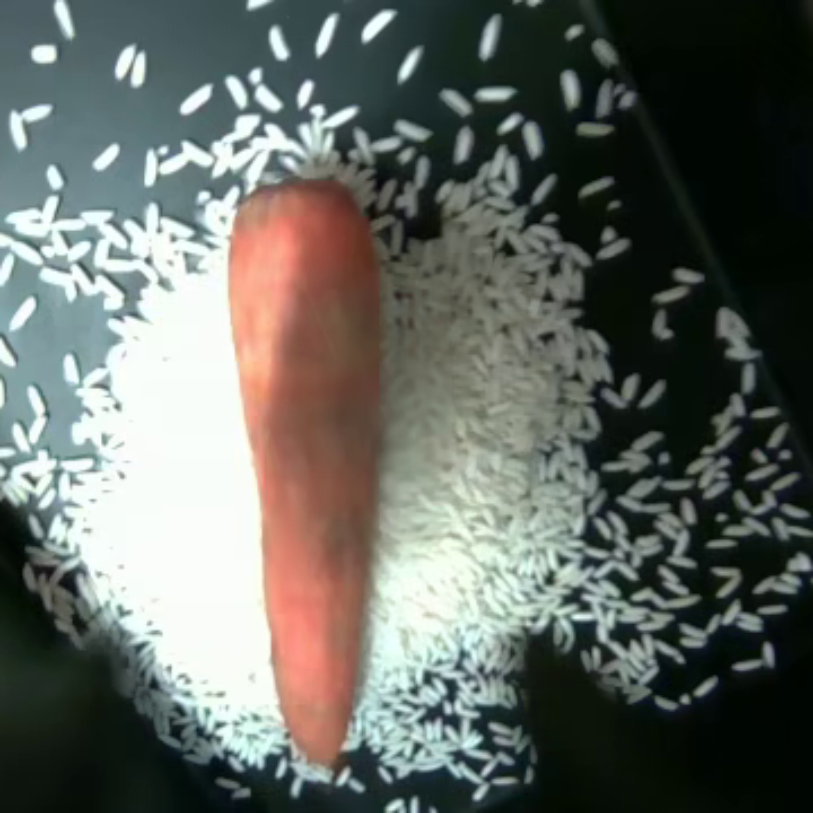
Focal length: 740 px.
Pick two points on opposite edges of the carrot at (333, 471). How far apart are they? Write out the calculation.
Real size ≈ 2.4 cm
Edge pixels: (256, 471), (376, 471)
Size in pixels = 376 - 256 = 120 px
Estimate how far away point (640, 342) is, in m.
0.156
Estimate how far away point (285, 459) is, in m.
0.145
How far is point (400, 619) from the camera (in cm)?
17.6
